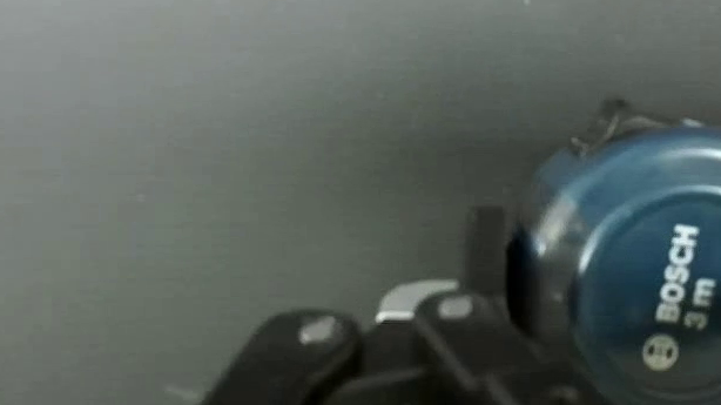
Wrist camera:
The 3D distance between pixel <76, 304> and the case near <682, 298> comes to 168mm.
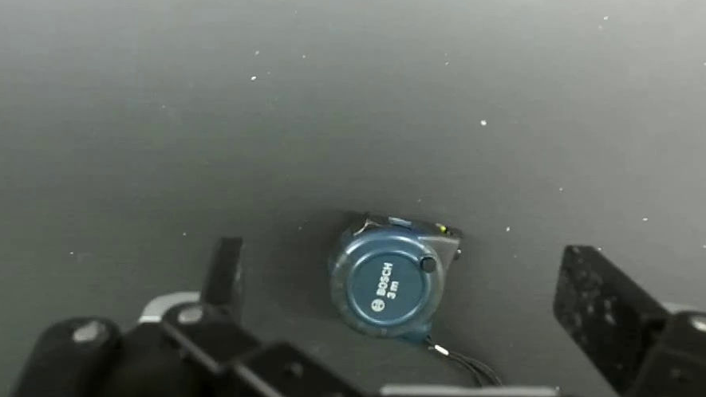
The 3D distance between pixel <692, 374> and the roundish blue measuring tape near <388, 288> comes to 204mm.
